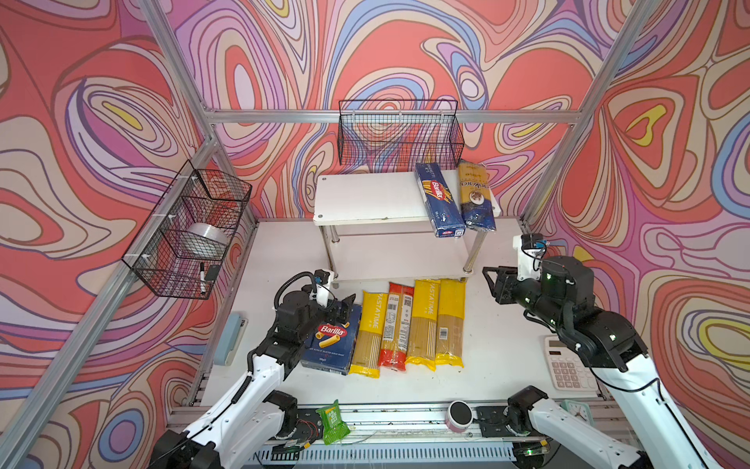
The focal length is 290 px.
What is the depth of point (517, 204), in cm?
124.6
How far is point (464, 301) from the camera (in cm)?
97.9
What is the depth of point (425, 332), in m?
0.89
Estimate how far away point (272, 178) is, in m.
1.12
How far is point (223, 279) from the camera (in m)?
1.04
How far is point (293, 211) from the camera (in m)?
1.24
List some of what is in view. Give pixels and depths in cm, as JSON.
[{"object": "yellow spaghetti bag", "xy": [452, 304], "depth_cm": 97.1}, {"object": "clear blue spaghetti bag", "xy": [477, 208], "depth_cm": 73.7}, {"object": "red spaghetti bag", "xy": [393, 351], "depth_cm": 83.9}, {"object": "silver tape roll", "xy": [205, 240], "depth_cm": 70.7}]
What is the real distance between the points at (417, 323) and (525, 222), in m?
0.75
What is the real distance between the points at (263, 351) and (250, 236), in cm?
76.1
